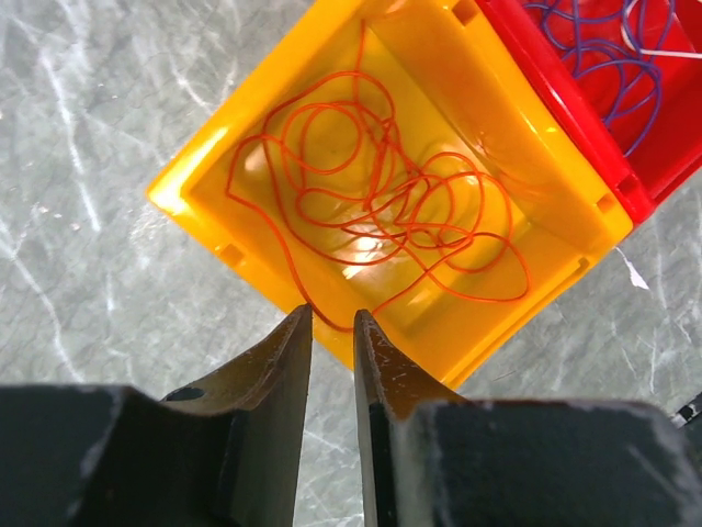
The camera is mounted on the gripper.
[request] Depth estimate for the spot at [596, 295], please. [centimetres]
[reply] 27 cm
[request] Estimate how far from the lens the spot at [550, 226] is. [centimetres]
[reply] 22 cm
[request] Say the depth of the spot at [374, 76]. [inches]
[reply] 8 in
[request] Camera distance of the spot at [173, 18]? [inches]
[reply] 8 in
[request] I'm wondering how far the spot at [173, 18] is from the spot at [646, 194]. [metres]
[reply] 0.21 m
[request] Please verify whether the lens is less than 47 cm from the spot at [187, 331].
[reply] yes
